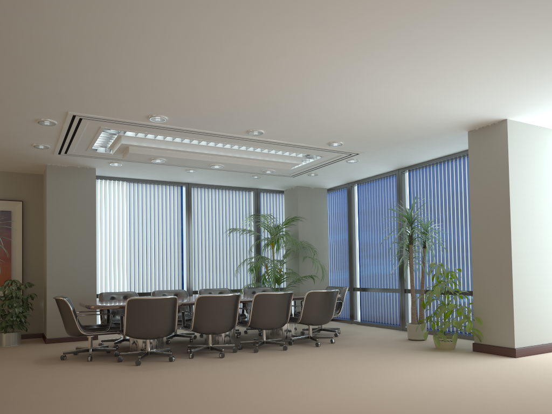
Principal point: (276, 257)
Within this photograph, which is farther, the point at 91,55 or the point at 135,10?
the point at 91,55

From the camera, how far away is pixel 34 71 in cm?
444

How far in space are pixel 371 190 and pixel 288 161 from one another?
8.95 feet

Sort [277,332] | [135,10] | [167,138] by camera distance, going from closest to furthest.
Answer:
[135,10]
[167,138]
[277,332]

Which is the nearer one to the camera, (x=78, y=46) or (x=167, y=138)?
(x=78, y=46)

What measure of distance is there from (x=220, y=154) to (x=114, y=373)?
11.7 feet

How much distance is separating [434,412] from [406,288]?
5307 mm

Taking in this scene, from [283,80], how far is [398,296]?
18.4 ft

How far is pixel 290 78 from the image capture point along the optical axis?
472cm

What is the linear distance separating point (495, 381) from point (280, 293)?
9.75ft

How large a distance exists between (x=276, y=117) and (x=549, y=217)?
3936 mm

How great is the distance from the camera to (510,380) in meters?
4.76

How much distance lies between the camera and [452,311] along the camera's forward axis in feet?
22.9

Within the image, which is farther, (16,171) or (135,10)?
(16,171)

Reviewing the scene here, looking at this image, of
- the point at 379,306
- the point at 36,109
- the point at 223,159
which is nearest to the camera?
the point at 36,109

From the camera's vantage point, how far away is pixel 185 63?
4.32 m

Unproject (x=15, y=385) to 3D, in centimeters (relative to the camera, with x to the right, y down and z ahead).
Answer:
(-270, 133, 493)

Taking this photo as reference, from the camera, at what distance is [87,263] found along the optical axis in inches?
328

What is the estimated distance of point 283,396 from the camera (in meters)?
4.31

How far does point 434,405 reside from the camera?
12.9ft

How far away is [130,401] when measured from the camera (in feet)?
13.9

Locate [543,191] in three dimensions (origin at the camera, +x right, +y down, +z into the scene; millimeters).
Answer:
(3599, -896, 6406)

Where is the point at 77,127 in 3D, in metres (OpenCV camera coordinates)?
(-2.55, -1.67, 6.11)
